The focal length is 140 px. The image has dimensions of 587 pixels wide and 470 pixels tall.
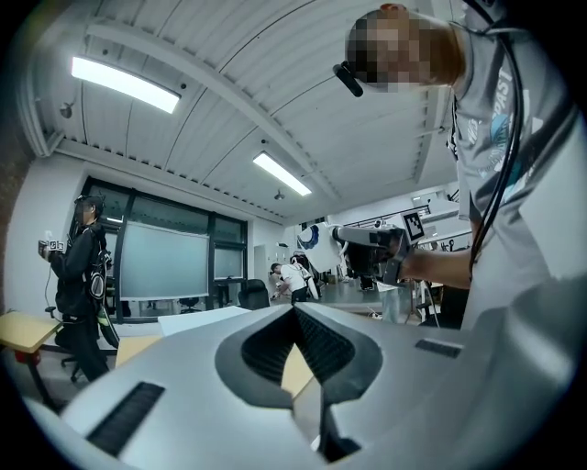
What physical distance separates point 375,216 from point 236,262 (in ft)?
20.72

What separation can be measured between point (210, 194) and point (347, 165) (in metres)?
2.77

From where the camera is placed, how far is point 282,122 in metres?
1.44

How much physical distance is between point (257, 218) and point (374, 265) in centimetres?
364.6

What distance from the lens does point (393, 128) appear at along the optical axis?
4.765 ft

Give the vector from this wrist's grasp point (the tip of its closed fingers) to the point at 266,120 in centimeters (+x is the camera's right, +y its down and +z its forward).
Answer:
(-31.0, -128.5, 111.8)

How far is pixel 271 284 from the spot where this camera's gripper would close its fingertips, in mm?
3200

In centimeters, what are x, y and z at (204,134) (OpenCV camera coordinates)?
(-117.6, -132.0, 139.2)

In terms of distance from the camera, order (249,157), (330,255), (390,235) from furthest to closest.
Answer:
1. (249,157)
2. (330,255)
3. (390,235)

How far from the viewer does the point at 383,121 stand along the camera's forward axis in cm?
138.0

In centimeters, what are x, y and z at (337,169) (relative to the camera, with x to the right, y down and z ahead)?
(82.6, -124.1, 241.5)

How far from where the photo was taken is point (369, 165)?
7.571 feet

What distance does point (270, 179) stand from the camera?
101.33 inches

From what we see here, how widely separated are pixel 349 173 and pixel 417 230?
2.77 meters

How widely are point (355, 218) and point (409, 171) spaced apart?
4323 millimetres

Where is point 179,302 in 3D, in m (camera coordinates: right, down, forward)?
(-2.198, 1.298, 2.030)

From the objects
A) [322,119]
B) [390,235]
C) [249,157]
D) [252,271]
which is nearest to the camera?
[390,235]

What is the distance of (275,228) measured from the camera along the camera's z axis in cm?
422.3

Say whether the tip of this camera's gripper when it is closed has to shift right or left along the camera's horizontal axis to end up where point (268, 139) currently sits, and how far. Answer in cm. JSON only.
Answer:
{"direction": "left", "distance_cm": 36.8}

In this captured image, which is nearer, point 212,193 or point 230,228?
point 212,193

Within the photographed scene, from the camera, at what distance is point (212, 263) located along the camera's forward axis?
106.34 inches

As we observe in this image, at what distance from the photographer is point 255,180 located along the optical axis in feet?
8.32

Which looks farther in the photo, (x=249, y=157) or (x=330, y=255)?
(x=249, y=157)

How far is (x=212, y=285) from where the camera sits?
2.59m

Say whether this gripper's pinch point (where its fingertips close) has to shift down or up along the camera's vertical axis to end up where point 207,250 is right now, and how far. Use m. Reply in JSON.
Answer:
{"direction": "down", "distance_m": 0.286}

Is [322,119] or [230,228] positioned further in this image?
[230,228]

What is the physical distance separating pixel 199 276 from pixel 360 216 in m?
6.91
